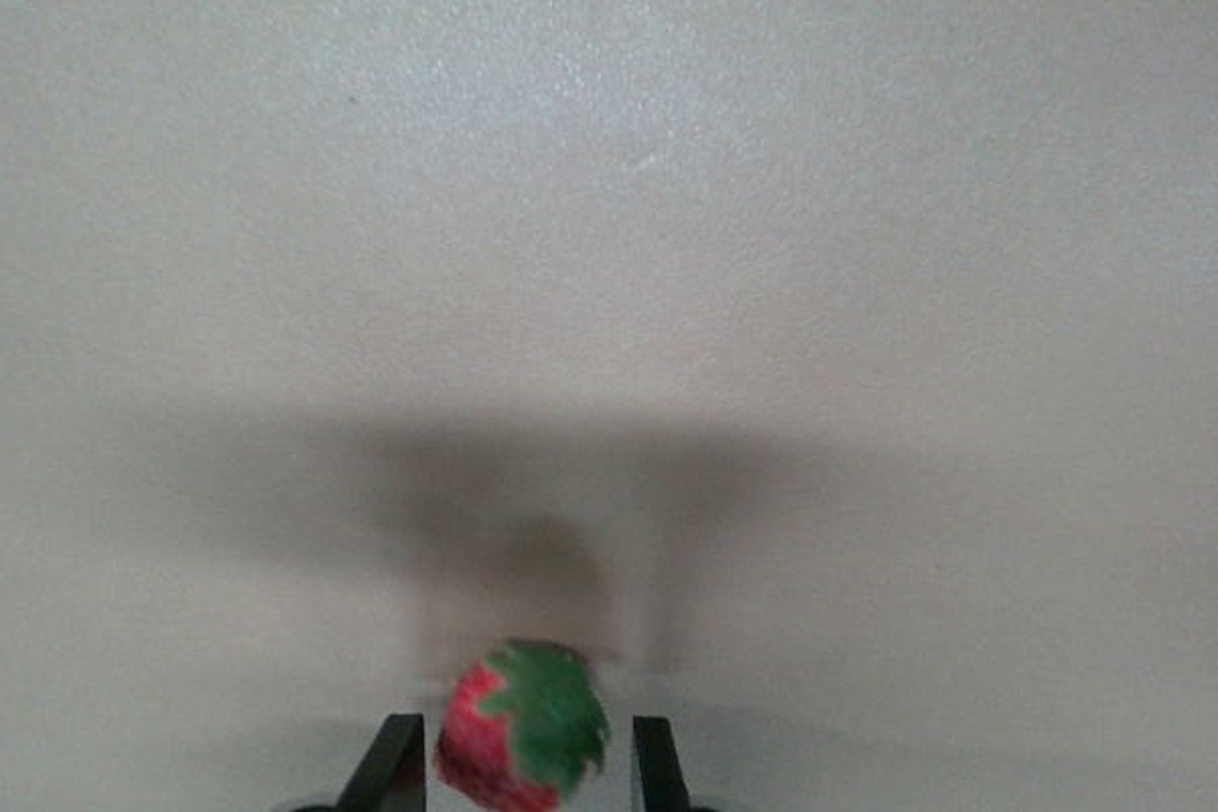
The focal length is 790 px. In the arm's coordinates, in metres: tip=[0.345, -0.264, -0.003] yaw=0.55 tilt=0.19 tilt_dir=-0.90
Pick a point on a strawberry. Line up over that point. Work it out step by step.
Strawberry: at (524, 729)
Spot straight below the gripper: (525, 761)
Gap right in the picture ≈ 0.002 m
Gap up in the picture ≈ 0.022 m
Picture right, in the arm's axes = (cos(yaw), sin(yaw)) = (cos(0.55), sin(0.55)) = (0.853, 0.523)
Picture up, in the arm's axes = (-sin(yaw), cos(yaw)) = (-0.523, 0.853)
Move = gap right × picture right + gap up × picture up = 0.002 × (0.853, 0.523) + 0.022 × (-0.523, 0.853) = (-0.010, 0.020) m
Goal = tip + move = (0.345, -0.264) + (-0.010, 0.020) = (0.335, -0.244) m
Length of the move = √((-0.010)² + 0.020²) = 0.022 m
Lined up before moving (within 0.02 m)? 0.022 ≥ 0.02, so no
